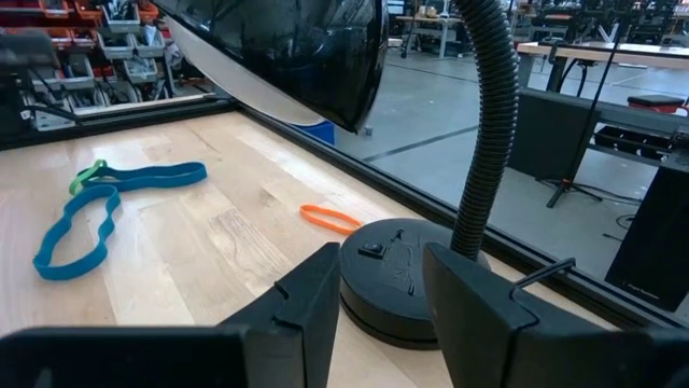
if the hand moves 140 mm straight ahead, does it still fall short of the black lamp near (291,53)
Reply YES or NO.
=> NO
Say whether the arm needs to shift left or right to align with the black lamp near (291,53).
=> left
